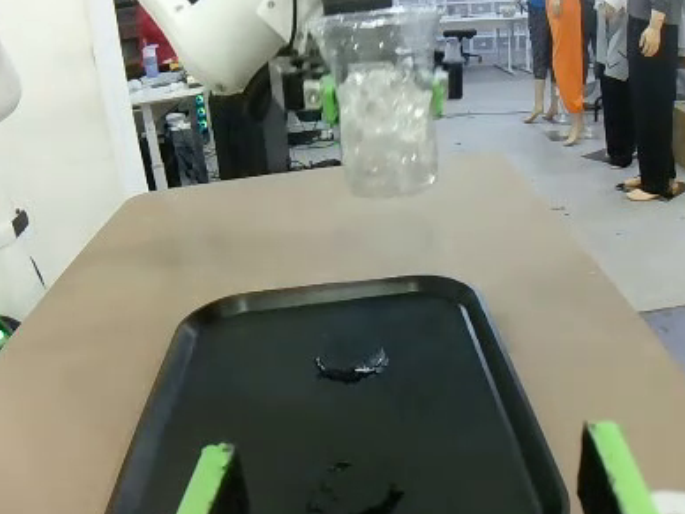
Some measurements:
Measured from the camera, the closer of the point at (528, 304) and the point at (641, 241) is the point at (528, 304).
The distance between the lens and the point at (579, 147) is 4.1 metres.
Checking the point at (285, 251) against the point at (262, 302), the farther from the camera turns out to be the point at (285, 251).
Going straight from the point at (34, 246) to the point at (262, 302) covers 1.7 metres.
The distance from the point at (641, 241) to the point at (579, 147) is 1.6 metres.
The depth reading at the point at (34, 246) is 2.0 metres.
